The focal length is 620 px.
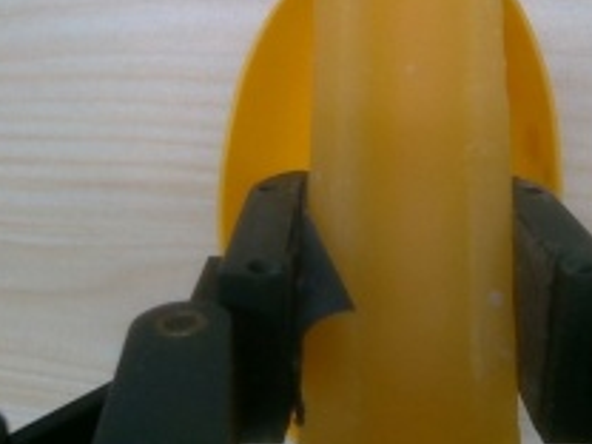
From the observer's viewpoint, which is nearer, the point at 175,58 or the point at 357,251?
the point at 357,251

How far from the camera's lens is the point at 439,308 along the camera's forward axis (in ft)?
0.272

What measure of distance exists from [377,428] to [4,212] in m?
0.190

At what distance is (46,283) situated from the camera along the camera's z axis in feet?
0.760

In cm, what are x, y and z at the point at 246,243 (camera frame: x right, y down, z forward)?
(-0.6, 0.3, 8.3)

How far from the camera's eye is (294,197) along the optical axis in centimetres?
9.5

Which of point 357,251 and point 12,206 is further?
point 12,206

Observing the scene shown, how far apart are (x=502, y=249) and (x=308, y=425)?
3.6 centimetres

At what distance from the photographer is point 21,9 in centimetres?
21.6

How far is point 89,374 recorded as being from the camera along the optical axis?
0.233 metres

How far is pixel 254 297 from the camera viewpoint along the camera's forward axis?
7.6 centimetres

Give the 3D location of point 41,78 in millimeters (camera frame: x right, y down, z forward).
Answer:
(-89, -50, 219)

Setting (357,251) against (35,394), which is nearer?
(357,251)

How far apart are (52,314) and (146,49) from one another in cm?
10.2

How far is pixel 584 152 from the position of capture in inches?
7.08

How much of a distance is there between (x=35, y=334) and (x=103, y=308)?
30mm

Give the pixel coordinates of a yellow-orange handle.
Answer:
(405,180)

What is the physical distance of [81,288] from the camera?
229 millimetres
